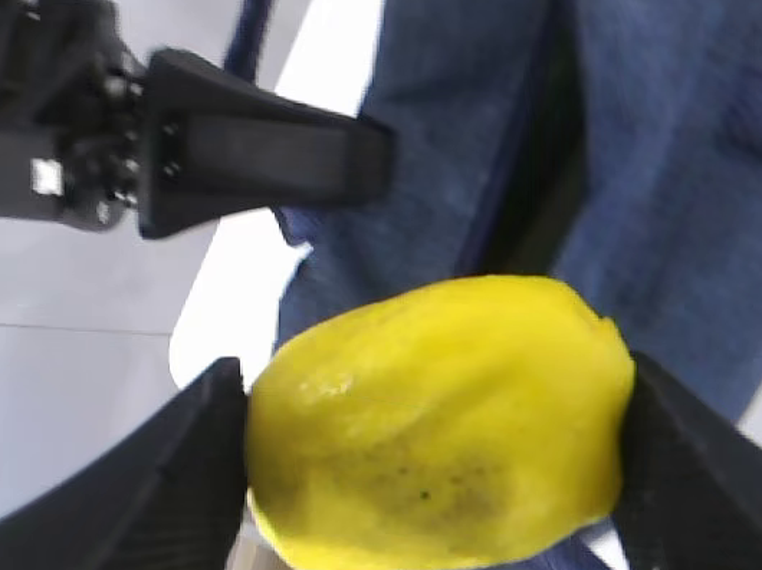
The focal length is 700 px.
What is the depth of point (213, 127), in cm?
18.4
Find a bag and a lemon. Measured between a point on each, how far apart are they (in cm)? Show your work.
Bag: at (649, 151), depth ≈ 17.4 cm
Lemon: at (440, 425), depth ≈ 10.0 cm
Difference across the image ≈ 7.2 cm
Depth difference = 17.4 - 10.0 = 7.4 cm
Straight-line distance = sqrt(difference across the image^2 + depth difference^2) = sqrt(7.2^2 + 7.4^2) = 10.3 cm
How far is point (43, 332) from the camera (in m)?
0.873
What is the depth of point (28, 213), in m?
0.178
